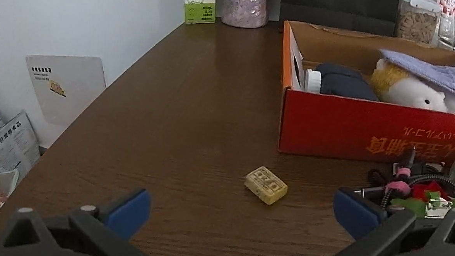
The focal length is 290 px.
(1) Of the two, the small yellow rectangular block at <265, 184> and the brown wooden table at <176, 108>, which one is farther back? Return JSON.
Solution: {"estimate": "brown wooden table"}
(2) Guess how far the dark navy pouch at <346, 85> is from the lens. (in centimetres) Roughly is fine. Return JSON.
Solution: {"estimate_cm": 32}
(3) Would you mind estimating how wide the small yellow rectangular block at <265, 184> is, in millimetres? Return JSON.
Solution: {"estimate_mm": 24}
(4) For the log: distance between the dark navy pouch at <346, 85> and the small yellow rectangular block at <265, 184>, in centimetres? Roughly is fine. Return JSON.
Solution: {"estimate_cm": 16}
